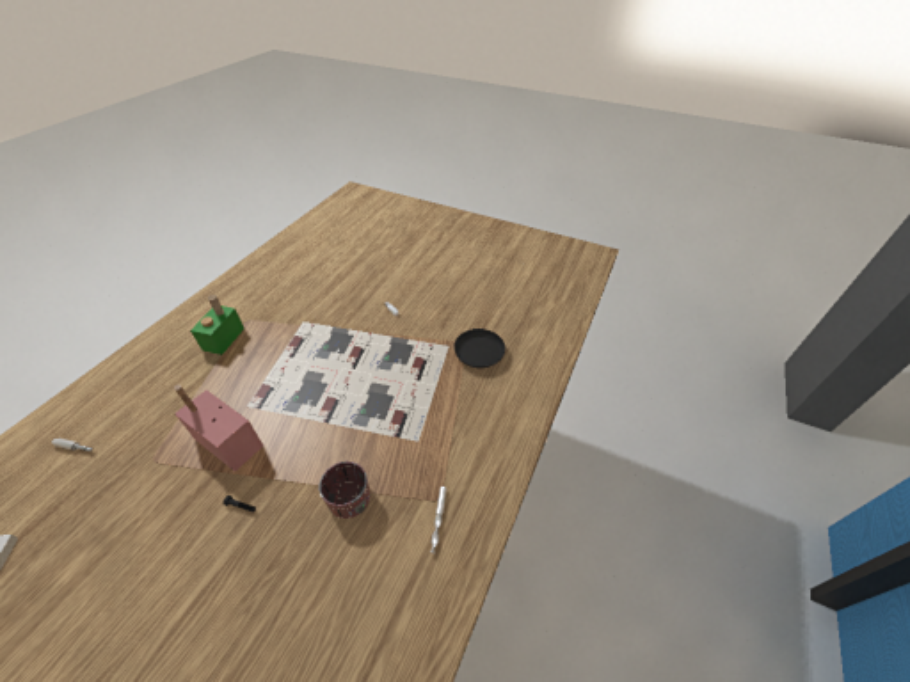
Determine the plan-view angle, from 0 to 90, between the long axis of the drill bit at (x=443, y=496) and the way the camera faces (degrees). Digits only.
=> 8
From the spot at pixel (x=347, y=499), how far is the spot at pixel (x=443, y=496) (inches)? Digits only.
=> 5
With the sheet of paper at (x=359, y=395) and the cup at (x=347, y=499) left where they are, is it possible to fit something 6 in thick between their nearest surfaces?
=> no
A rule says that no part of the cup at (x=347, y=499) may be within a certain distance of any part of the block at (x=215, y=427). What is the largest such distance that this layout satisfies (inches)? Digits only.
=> 5
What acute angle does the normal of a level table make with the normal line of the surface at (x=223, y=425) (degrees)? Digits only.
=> 0
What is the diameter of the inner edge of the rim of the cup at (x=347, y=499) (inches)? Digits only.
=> 2
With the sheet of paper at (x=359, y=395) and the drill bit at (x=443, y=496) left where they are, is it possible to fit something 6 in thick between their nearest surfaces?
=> no
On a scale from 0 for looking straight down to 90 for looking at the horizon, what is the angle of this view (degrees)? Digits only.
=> 44
